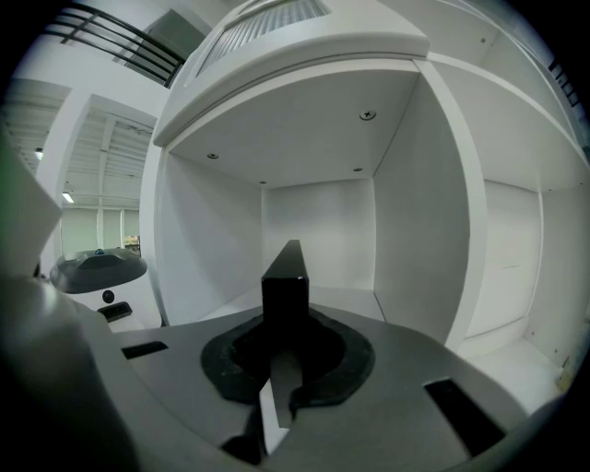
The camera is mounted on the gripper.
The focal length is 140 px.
Q: The surface at x=182, y=290 closer than the surface at x=228, y=326?
A: Yes
B: No
A: B: No
Q: Not the pixel distance, the real one: how far is the surface at x=186, y=162 from the surface at x=253, y=261?
A: 469 millimetres
B: 230 millimetres
A: B: 230 millimetres
Q: Could you estimate how far the surface at x=253, y=261 is from the camera?
A: 306 millimetres
B: 633 millimetres
A: A: 306 millimetres
Q: depth from camera for the surface at x=186, y=162
A: 150 millimetres
B: 77 millimetres
C: 40 millimetres
D: 292 millimetres
A: A: 150 millimetres
Q: What is the distance between the surface at x=182, y=290 and the surface at x=196, y=313, measured point to point?
A: 27 millimetres
B: 16 millimetres
C: 44 millimetres
A: C: 44 millimetres
Q: does the surface at x=196, y=313 sit closer to the lens than the surface at x=303, y=242 does
A: Yes
B: No
A: A: Yes
